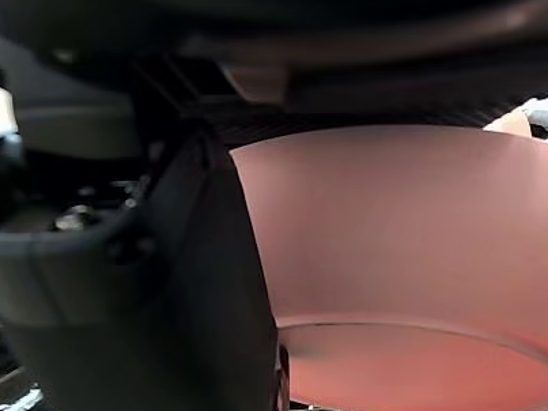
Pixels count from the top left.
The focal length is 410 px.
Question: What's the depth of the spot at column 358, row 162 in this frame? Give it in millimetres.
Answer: 79 mm

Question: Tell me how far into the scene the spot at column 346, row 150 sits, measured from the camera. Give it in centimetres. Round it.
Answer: 8 cm

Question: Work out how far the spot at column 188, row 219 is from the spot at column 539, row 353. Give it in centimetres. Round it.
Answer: 7 cm

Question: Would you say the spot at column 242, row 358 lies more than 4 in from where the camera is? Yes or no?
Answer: no

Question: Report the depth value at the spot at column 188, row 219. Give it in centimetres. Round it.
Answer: 6 cm

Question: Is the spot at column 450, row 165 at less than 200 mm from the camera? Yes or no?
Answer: yes

